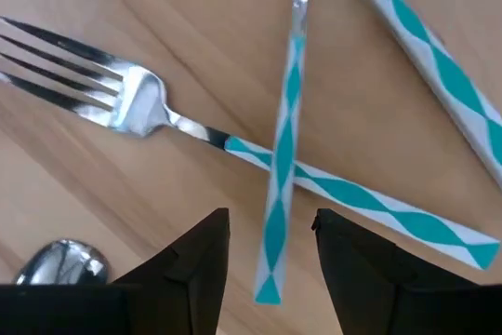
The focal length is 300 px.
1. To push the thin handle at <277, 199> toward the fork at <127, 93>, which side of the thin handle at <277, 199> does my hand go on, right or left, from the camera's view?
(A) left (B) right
B
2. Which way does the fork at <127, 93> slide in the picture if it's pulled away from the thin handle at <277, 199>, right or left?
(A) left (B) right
A
